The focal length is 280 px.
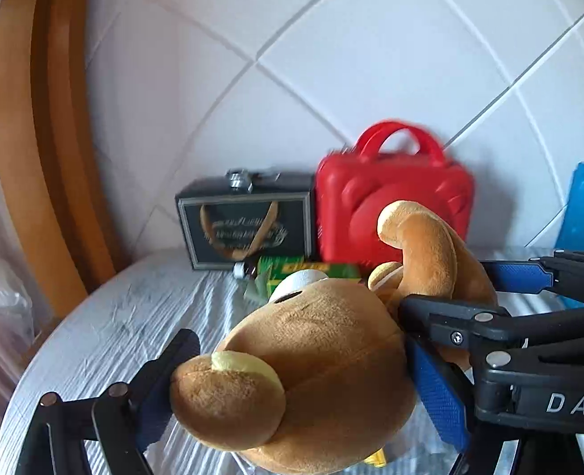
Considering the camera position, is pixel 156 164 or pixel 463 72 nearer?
pixel 463 72

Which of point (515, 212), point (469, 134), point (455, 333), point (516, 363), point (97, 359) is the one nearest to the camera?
point (516, 363)

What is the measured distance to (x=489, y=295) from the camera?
11.4cm

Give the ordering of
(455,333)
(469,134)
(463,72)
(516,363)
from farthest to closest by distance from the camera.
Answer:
1. (469,134)
2. (463,72)
3. (455,333)
4. (516,363)

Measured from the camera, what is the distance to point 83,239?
0.589m

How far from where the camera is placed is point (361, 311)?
0.104 meters

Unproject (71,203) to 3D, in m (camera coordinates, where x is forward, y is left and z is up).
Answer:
(0.542, 0.575, 0.101)

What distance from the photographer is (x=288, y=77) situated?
0.497 m

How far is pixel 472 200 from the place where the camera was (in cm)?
42.2

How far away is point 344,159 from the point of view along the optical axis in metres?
0.442

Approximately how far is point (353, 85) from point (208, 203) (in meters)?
0.378

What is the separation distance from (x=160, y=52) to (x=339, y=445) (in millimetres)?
721

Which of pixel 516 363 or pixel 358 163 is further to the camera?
pixel 358 163

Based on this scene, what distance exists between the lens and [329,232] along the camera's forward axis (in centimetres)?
47.9

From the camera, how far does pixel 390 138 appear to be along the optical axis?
20.24 inches

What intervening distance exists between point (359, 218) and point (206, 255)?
1.075 ft

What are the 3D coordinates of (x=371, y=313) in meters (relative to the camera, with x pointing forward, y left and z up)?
(0.105, -0.032, -0.030)

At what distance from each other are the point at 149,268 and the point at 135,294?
10.5 cm

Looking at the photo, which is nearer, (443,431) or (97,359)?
(443,431)

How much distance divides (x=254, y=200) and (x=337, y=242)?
170mm

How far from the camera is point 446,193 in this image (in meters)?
0.412

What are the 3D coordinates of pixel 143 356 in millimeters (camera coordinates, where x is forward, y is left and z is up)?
(377, 248, -192)

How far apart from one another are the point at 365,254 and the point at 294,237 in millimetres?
140
